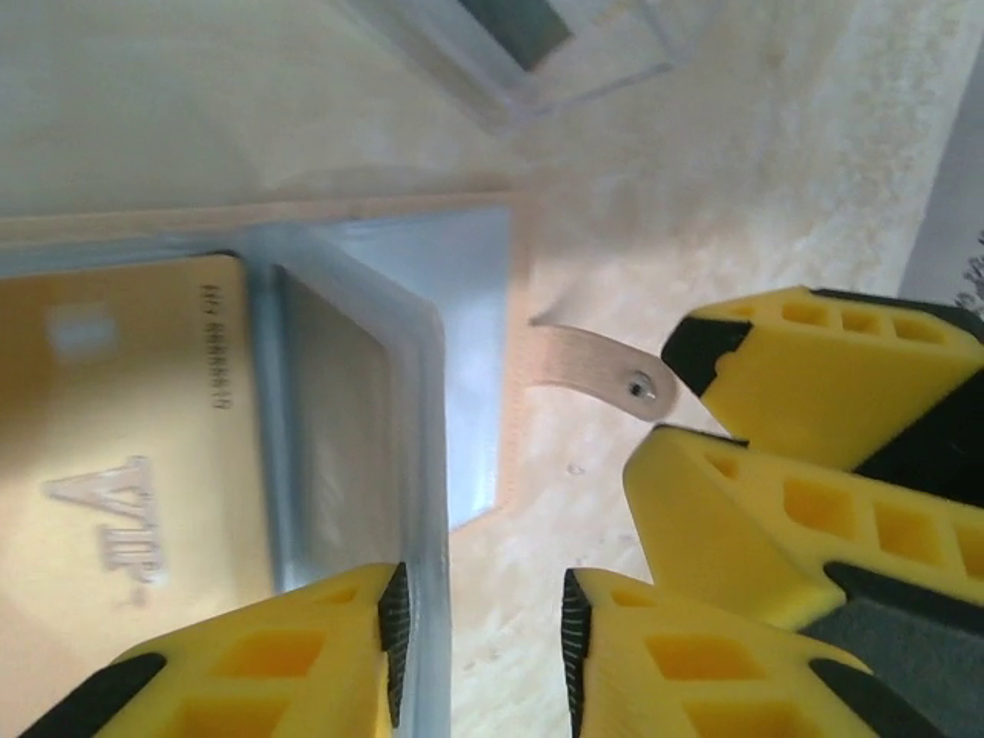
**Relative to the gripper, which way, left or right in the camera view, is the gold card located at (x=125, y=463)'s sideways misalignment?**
left

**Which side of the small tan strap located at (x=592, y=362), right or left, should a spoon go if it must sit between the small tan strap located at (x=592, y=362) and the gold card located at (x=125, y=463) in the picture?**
left

